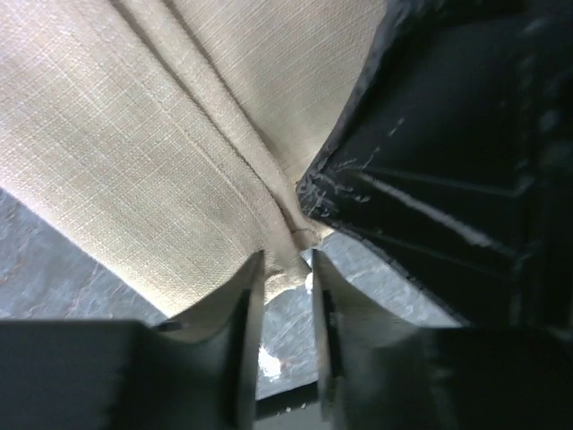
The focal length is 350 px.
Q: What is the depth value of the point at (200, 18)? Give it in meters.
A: around 0.111 meters
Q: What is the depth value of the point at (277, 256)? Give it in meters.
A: around 0.145 meters
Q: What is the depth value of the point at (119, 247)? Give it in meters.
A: around 0.133 meters
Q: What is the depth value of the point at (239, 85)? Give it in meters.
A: around 0.123 meters
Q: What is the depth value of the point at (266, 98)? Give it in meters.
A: around 0.126 meters
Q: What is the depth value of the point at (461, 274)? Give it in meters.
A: around 0.075 meters
